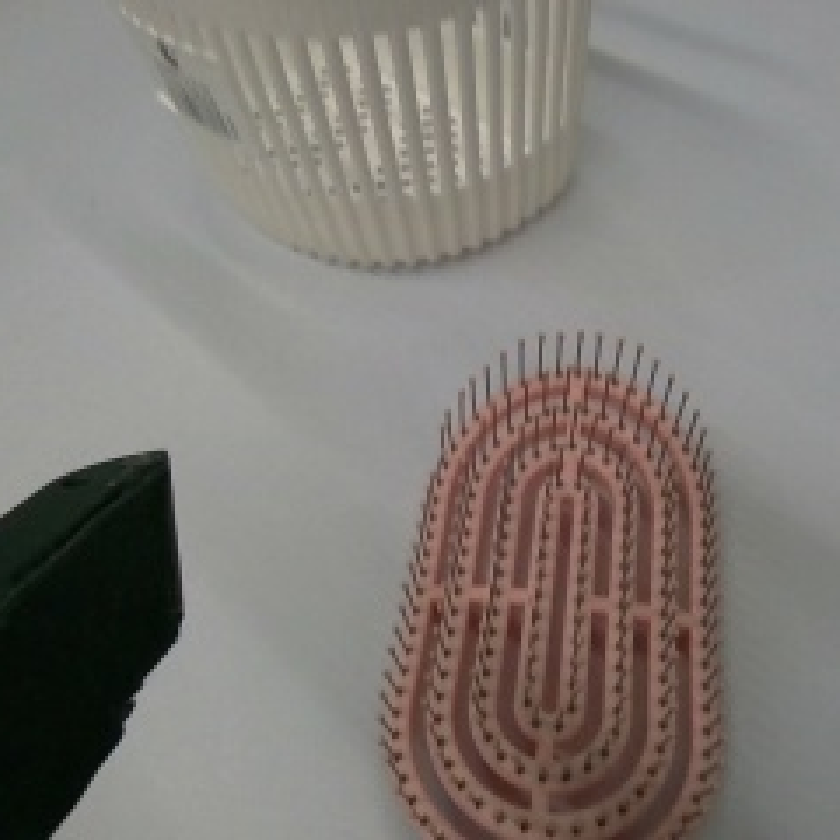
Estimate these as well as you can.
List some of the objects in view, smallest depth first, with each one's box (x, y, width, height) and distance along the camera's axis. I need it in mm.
pink hair brush: [382, 332, 342, 508]; 171 mm
white plastic basket: [119, 0, 473, 266]; 201 mm

